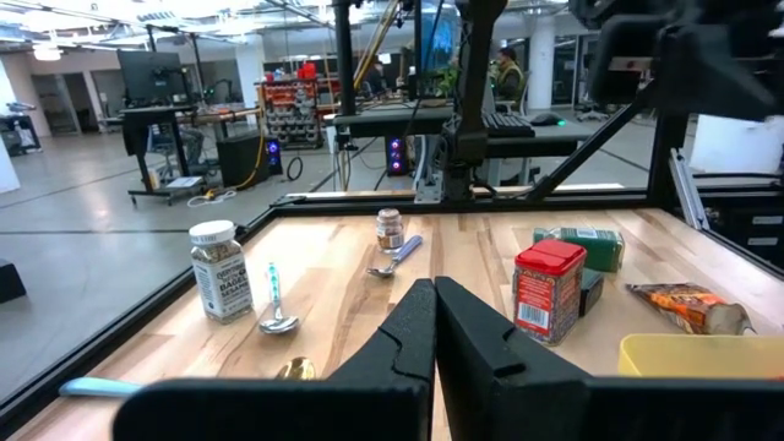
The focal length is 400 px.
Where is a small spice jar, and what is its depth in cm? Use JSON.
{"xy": [216, 252], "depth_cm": 42.5}
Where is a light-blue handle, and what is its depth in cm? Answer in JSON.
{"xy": [414, 240], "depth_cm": 62.2}
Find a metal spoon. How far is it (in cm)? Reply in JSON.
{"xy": [382, 273], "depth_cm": 51.8}
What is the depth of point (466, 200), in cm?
76.1
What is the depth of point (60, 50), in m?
4.891
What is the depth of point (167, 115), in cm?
393.5
